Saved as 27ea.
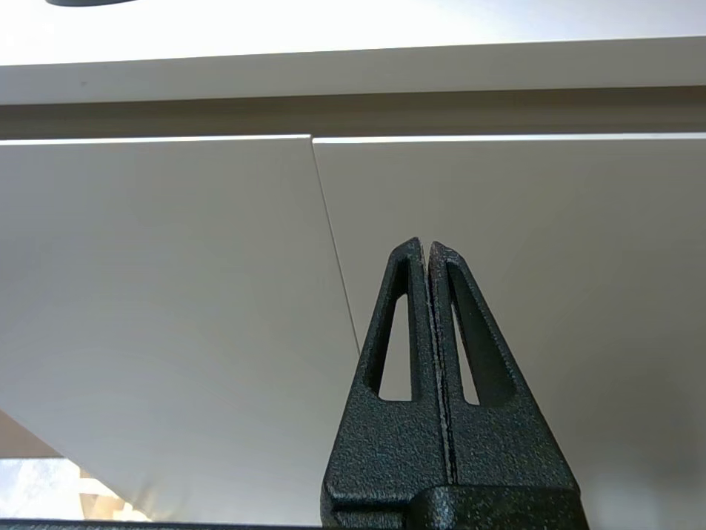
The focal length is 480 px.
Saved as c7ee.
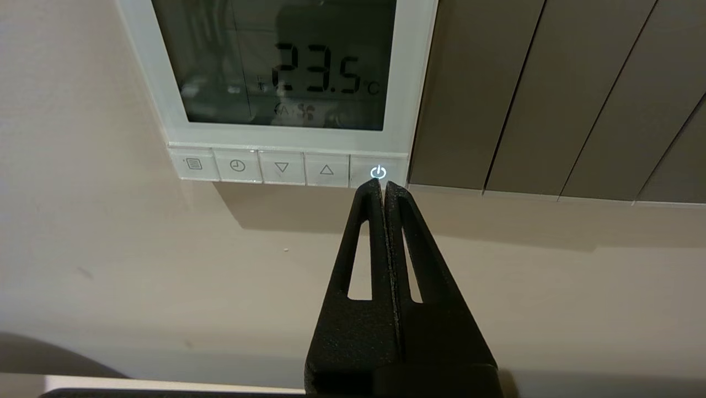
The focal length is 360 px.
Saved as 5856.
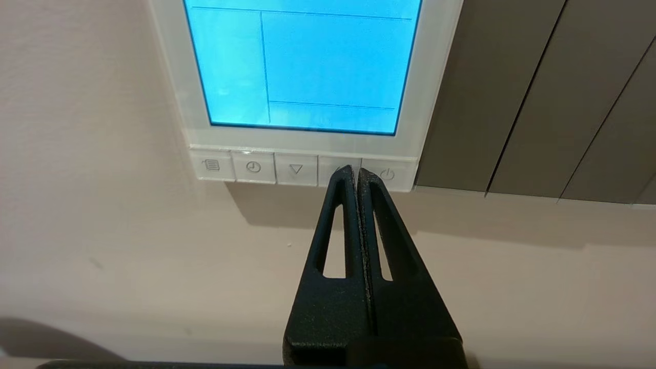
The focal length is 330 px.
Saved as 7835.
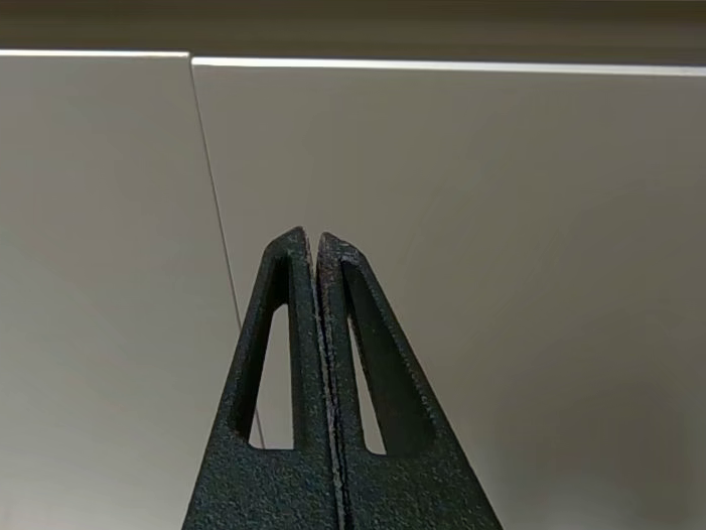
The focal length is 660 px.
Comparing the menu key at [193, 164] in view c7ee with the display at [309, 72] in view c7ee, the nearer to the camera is the display.
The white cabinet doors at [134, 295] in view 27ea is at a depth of 0.424 metres.
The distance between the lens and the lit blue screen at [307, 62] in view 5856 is 0.101 metres.
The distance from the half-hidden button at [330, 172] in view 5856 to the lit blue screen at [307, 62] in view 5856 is 0.042 metres.
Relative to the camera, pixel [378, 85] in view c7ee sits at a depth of 0.109 metres.
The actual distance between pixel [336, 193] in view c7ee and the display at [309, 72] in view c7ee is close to 0.063 metres.
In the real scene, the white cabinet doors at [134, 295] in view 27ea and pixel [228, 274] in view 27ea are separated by 0.101 metres, point to point.
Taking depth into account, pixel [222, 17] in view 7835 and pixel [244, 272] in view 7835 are 0.148 metres apart.
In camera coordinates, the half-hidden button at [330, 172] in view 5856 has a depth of 0.128 metres.
